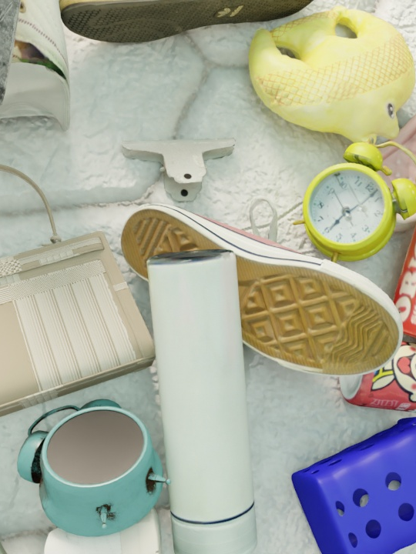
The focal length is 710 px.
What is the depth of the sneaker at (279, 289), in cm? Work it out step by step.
Edges: (121, 246), (400, 344)
True size across the line of sight ~ 24.3 cm
Size in the image = sqrt((400 - 121)**2 + (344 - 246)**2) = 296 px
Distance from the camera = focal length * true size / size in the image = 710 * 24.3 / 296 = 58.3 cm
